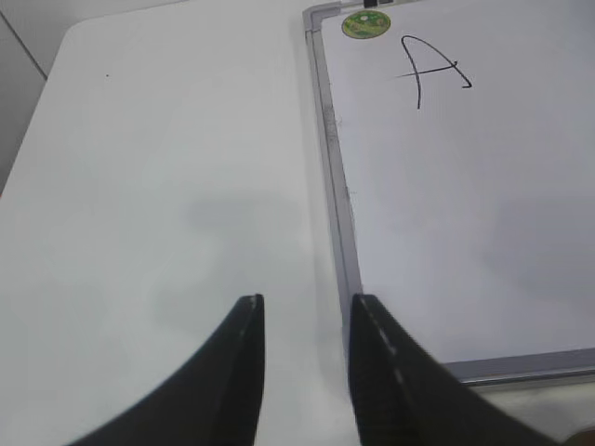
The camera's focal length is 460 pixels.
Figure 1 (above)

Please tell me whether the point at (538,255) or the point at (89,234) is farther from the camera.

point at (89,234)

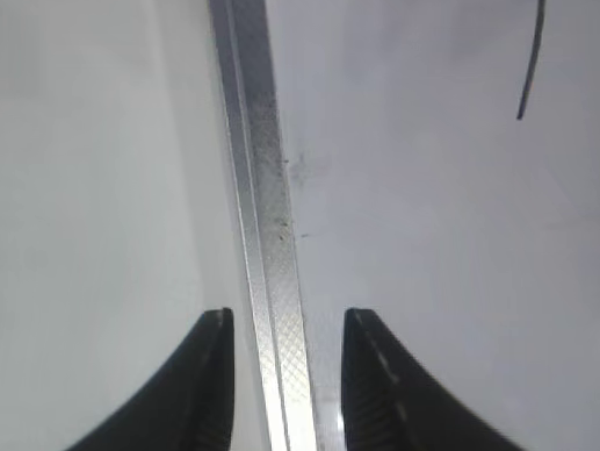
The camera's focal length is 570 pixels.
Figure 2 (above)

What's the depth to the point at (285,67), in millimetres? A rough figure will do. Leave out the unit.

190

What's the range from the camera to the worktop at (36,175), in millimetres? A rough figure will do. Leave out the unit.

192

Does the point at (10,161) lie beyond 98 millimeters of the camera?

Yes

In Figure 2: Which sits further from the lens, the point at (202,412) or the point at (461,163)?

point at (461,163)

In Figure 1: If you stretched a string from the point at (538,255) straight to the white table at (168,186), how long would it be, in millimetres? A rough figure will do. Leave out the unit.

313

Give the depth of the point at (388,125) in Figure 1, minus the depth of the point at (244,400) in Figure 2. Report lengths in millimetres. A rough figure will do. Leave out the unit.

197

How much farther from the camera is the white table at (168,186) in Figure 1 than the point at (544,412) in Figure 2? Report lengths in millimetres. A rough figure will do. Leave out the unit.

181

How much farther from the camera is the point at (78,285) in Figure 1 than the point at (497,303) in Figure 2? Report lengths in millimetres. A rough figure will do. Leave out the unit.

149

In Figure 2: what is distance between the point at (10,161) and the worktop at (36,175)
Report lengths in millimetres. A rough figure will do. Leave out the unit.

9

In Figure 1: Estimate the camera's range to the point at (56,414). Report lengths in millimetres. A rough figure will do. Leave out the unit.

316

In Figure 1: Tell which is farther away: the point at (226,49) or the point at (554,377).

point at (226,49)

